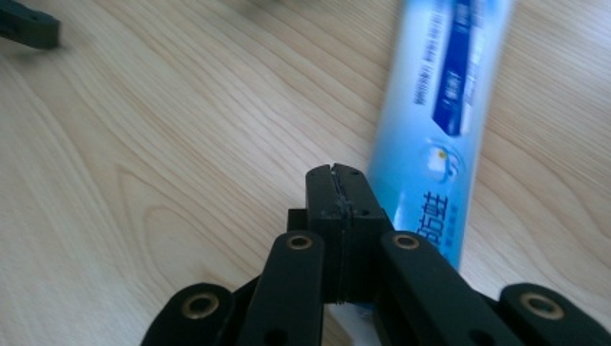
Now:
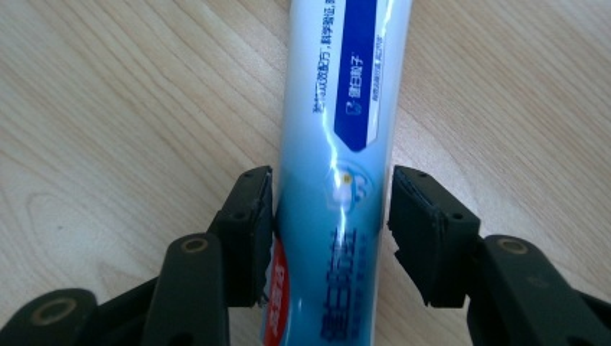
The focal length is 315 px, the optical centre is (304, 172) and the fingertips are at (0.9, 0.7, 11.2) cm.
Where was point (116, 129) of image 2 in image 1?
[230, 152]
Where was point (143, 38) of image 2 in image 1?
[257, 85]
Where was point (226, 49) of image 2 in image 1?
[326, 90]
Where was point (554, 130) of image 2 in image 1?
out of view
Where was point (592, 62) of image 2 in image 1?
out of view
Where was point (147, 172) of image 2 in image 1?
[257, 188]
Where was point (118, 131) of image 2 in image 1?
[232, 154]
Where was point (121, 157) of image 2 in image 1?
[234, 176]
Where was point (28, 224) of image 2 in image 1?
[143, 234]
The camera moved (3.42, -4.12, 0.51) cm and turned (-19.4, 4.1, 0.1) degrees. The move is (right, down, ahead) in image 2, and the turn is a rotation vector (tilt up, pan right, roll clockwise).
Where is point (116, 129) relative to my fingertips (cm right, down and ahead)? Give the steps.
Match in image 1: (230, 152)
Lens distortion: small
Without the rotation = (230, 152) rotated by (19.4, -4.1, -0.1) degrees = (198, 37)
Parallax in y = 37 − 129 = -92 px
Pixels from centre = 37 − 172 = -135 px
Depth = (focal length × move down − pixels from centre × move ahead) ÷ parallax = (315 × (-4.12) − (-135) × 0.51) ÷ (-92) = (-1297.8 − (-68.85)) ÷ (-92) = -1228.95 ÷ (-92) = 13.4 cm
Right of the camera = (x − centre x) × depth ÷ focal length = (116 − 304) × 13.4 ÷ 315 = -8.0 cm
Down from the camera = (y − centre y) × depth ÷ focal length = (129 − 172) × 13.4 ÷ 315 = -1.8 cm
From the fingertips = (right, down, depth) − fingertips = (-8.0, -1.8, 13.4) − (0.9, 0.7, 11.2) = (-8.9, -2.5, 2.2) cm
Would the fingertips close on that exact spot? no
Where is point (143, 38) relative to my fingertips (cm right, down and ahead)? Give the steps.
Match in image 1: (257, 85)
Lens distortion: small
Without the rotation = (257, 85) rotated by (19.4, -4.1, -0.1) degrees = (223, -50)
Parallax in y = -50 − 38 = -88 px
Pixels from centre = -50 − 172 = -222 px
Depth = (focal length × move down − pixels from centre × move ahead) ÷ parallax = (315 × (-4.12) − (-222) × 0.51) ÷ (-88) = (-1297.8 − (-113.22)) ÷ (-88) = -1184.58 ÷ (-88) = 13.5 cm
Right of the camera = (x − centre x) × depth ÷ focal length = (143 − 304) × 13.5 ÷ 315 = -6.9 cm
Down from the camera = (y − centre y) × depth ÷ focal length = (38 − 172) × 13.5 ÷ 315 = -5.7 cm
From the fingertips = (right, down, depth) − fingertips = (-6.9, -5.7, 13.5) − (0.9, 0.7, 11.2) = (-7.8, -6.4, 2.3) cm
Would the fingertips close on that exact spot? no
